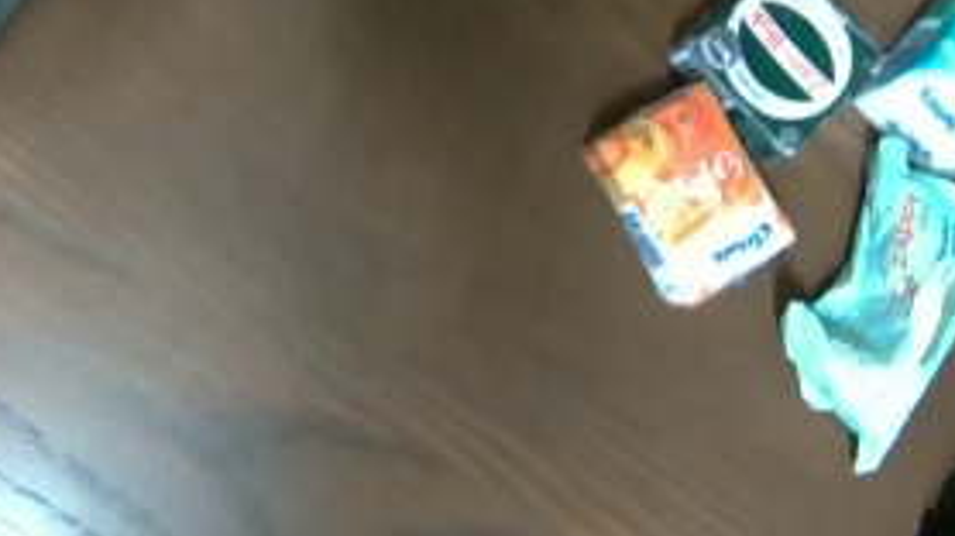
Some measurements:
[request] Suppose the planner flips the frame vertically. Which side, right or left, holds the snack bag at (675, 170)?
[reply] right
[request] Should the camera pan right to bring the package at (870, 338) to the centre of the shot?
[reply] yes
